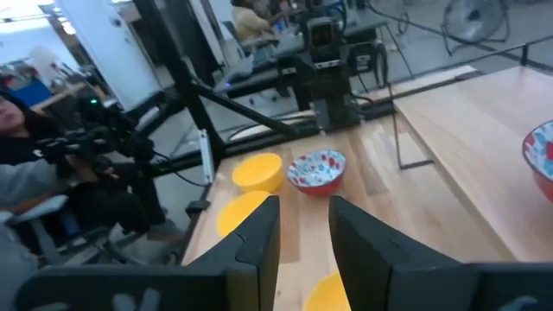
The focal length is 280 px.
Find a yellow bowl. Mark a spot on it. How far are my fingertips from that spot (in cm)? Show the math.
Where the fingertips would meet: at (304, 205), depth ~ 10.9 cm
Yellow bowl: at (243, 206), depth ~ 55.7 cm
Forward = object depth - fingertip depth = 55.7 - 10.9 = 44.8 cm
Right of the fingertips ~ -7.9 cm
Down from the fingertips ~ 7.7 cm
Total distance = sqrt(forward**2 + right**2 + down**2) = sqrt(44.8**2 + (-7.9)**2 + 7.7**2) = 46.1 cm
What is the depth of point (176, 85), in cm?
72.1
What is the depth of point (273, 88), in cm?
123.9
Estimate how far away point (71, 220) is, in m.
1.428
